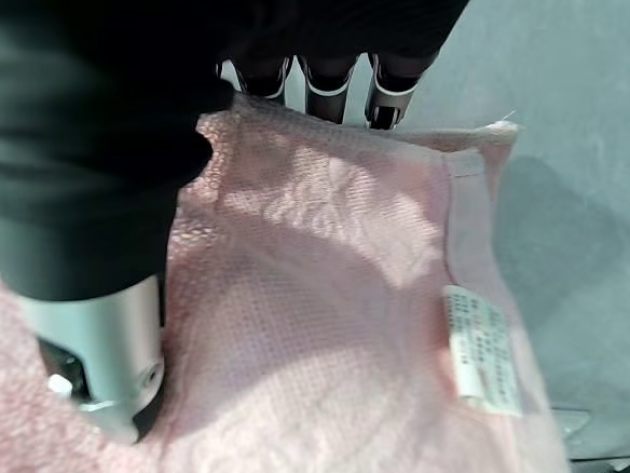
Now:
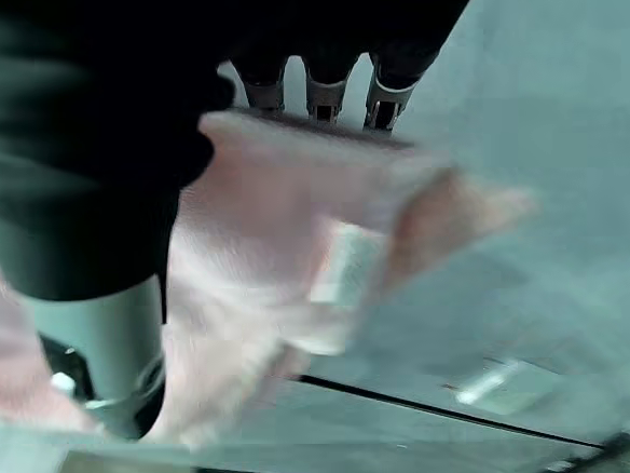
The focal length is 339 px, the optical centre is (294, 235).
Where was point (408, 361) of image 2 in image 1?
hidden
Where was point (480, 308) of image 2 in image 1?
hidden
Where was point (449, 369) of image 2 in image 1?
hidden
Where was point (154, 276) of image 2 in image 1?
on the gripper
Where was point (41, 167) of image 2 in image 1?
on the gripper
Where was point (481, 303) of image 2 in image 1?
hidden
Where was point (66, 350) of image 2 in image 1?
on the gripper
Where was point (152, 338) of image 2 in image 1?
on the gripper
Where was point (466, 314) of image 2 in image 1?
hidden
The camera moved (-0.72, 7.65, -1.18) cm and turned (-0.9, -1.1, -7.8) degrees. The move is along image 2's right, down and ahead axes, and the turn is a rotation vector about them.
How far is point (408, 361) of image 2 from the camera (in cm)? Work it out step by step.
Match in image 1: hidden, so can't triangulate
Estimated depth ≈ 39.9 cm
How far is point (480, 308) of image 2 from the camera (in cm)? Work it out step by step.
Match in image 1: hidden, so can't triangulate
Estimated depth ≈ 34.9 cm
